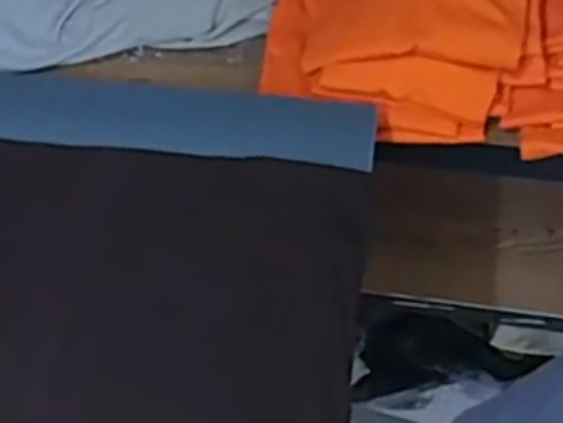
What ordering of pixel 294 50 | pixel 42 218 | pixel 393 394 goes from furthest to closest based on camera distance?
pixel 393 394, pixel 294 50, pixel 42 218

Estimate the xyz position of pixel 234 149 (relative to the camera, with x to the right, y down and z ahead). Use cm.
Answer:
(-4.1, -5.5, 80.6)

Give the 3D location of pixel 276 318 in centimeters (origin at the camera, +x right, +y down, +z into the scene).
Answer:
(-0.5, 10.1, 86.1)

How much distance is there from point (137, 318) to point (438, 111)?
0.34 metres

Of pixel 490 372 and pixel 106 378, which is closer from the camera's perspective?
pixel 106 378

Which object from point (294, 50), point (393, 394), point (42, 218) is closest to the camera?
point (42, 218)

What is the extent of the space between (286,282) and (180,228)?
0.368 ft

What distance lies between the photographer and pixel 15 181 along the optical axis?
81.6cm

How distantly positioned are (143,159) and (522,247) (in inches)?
24.92

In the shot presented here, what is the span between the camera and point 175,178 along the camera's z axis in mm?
821

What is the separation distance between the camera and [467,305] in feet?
3.97

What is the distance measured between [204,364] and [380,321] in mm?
733

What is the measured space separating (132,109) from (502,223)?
63.7cm

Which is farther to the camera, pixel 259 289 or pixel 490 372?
pixel 490 372

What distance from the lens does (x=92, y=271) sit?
837mm

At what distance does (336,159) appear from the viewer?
80.0 centimetres

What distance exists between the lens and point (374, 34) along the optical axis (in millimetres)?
855

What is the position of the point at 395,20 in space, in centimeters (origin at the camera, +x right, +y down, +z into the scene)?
(10.5, -17.7, 84.9)

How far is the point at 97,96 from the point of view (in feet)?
2.79

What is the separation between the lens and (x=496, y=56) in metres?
0.83

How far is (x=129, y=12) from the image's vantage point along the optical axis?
0.92m

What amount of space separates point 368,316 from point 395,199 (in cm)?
33.4
